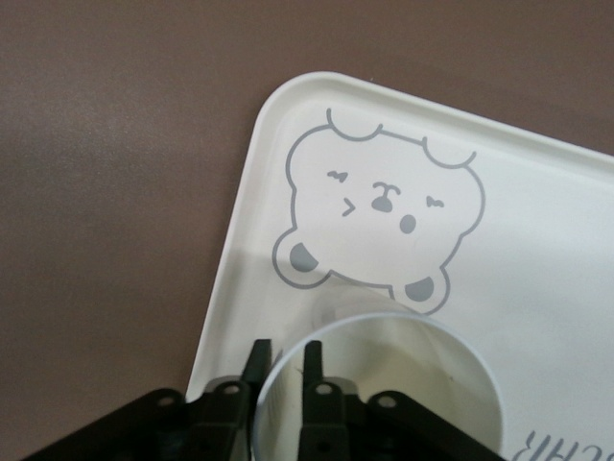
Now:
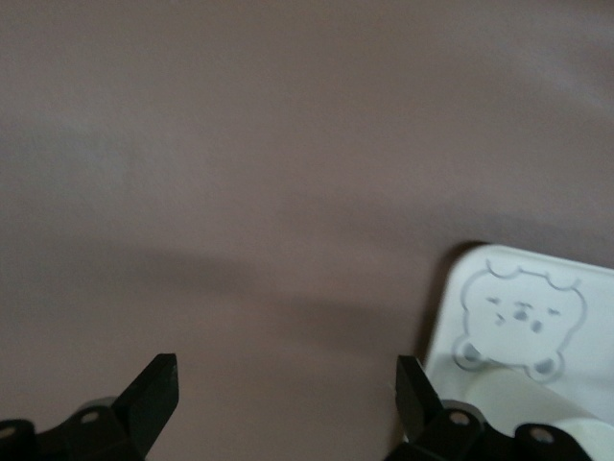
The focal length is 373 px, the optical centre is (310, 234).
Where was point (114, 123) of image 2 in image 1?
out of view
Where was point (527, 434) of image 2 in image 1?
on the gripper
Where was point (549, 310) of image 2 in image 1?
[427, 199]
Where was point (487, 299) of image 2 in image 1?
[328, 172]
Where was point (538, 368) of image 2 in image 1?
[410, 290]
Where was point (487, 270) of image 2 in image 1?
[328, 125]
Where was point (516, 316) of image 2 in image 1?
[374, 204]
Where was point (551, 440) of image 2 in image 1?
on the gripper
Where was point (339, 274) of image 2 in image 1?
[94, 118]
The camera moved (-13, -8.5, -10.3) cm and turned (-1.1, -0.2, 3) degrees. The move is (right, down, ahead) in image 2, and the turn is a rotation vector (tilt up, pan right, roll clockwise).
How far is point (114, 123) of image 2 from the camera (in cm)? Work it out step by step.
Same point in image 1: out of view, so can't triangulate
Depth ≈ 26.3 cm
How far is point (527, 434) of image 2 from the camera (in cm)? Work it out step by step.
Same point in image 1: it moves with the camera, so can't triangulate
Depth ≈ 9.6 cm
